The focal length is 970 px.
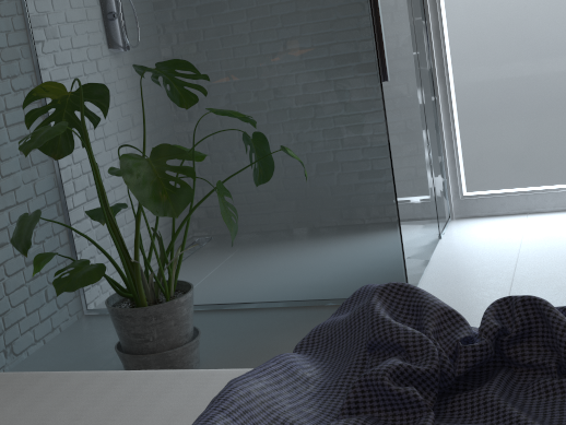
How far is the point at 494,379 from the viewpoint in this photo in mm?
1562

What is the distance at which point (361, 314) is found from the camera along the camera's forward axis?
68.8 inches

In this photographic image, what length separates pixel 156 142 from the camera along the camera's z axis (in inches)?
150

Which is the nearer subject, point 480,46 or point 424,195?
point 424,195

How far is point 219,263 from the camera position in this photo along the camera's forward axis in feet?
12.7

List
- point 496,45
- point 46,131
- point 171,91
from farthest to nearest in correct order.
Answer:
1. point 496,45
2. point 171,91
3. point 46,131

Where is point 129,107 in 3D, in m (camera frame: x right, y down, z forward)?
(-0.61, -0.42, 3.81)

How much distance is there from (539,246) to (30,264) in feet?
6.89

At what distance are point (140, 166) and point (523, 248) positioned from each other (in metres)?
2.01

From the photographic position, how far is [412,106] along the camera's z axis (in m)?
4.05

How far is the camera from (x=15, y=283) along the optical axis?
11.9 feet

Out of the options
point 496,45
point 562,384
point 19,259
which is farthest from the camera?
point 496,45

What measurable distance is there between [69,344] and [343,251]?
3.71ft

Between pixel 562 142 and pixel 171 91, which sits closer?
pixel 171 91

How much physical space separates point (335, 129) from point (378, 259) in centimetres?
52

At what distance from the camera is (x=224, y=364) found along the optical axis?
3.31 metres

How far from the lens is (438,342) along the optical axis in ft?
5.28

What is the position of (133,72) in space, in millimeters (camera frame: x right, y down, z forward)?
(-588, -552, 3765)

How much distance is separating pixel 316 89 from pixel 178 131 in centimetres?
59

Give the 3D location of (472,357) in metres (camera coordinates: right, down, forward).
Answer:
(0.30, 0.23, 1.55)

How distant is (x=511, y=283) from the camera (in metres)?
3.72

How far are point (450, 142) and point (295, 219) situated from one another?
1.28m

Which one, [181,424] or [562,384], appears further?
[181,424]
